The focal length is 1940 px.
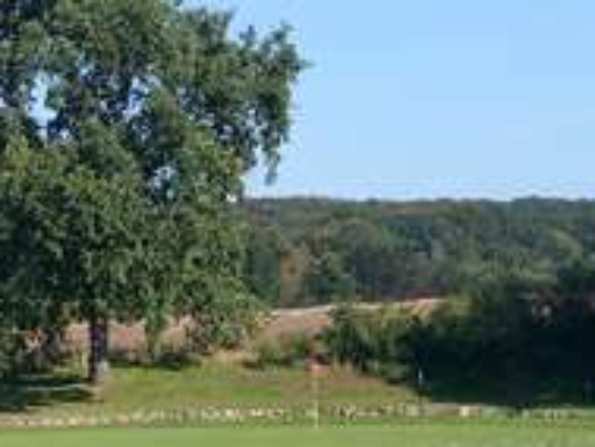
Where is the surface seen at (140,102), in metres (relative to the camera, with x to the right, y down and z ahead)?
(-4.13, -3.17, 51.00)

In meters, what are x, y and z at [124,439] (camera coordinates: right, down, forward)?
(-3.42, 4.26, 38.21)

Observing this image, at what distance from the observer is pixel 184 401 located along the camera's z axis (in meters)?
50.6

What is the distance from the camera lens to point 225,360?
5502cm

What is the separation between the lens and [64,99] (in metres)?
50.1

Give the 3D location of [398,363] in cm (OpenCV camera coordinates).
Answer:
(285, 397, 5490)

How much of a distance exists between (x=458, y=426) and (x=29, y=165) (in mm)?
13385

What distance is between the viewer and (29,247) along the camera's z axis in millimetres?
47890

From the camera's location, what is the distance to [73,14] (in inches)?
1970

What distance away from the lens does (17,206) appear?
47678mm

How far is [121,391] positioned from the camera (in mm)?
51509

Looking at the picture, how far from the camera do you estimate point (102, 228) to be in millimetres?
47219

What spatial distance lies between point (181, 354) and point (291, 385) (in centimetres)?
365

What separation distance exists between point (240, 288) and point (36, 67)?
25.4ft

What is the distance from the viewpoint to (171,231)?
48.7 metres
